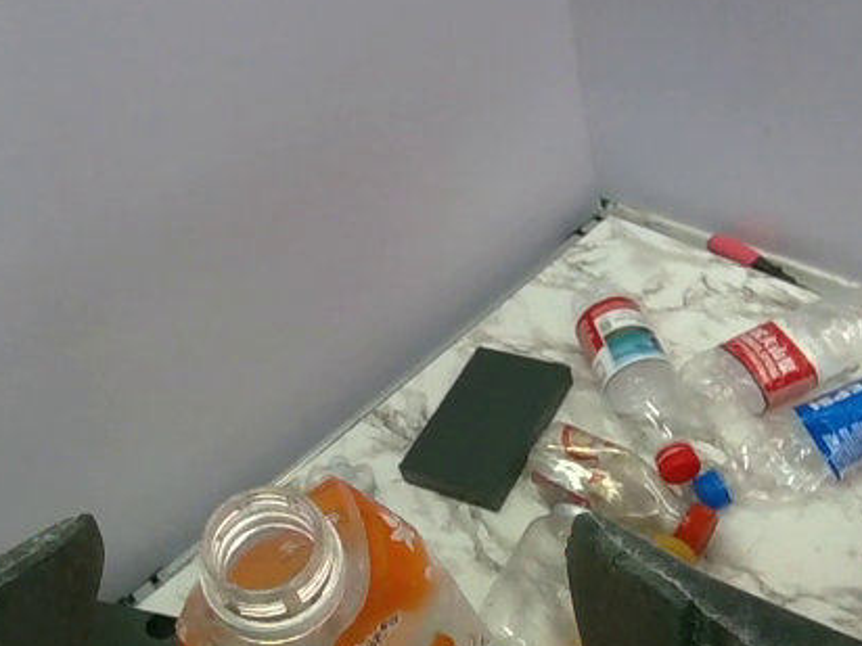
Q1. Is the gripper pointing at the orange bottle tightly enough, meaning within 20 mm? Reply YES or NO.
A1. NO

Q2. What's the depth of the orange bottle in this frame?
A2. Depth: 178 mm.

